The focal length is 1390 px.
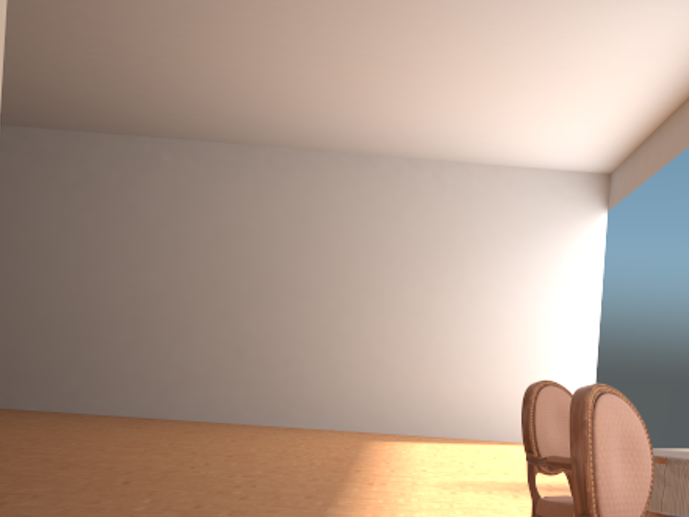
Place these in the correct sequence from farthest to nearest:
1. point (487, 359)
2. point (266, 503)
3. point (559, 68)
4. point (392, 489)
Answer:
1. point (487, 359)
2. point (559, 68)
3. point (392, 489)
4. point (266, 503)

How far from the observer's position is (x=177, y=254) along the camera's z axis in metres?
20.4

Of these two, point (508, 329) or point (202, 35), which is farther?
point (508, 329)

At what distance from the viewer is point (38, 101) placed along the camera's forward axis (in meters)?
18.4

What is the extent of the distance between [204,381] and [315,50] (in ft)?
24.4

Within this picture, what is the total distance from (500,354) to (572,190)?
262 centimetres

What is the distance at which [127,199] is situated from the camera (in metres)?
20.5

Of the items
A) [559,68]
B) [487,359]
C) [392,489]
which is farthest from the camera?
[487,359]

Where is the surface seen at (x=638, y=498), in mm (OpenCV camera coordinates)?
(724, 592, 3352)

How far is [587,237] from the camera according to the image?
66.1 feet

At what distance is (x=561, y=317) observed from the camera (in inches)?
790

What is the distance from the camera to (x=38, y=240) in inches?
807

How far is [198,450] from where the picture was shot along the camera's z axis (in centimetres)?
1393

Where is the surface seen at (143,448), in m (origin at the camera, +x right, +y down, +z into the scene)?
(-1.94, 1.85, 13.67)

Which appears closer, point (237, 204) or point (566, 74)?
point (566, 74)

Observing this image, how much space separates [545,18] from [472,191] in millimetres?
8373

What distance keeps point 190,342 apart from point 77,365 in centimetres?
162

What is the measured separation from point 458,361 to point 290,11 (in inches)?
337

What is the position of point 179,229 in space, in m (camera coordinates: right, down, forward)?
(-2.33, -0.39, 20.41)

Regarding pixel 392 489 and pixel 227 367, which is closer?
pixel 392 489

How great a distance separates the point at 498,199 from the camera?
66.4ft

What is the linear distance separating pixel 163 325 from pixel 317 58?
23.0 feet

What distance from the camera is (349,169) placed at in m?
20.4
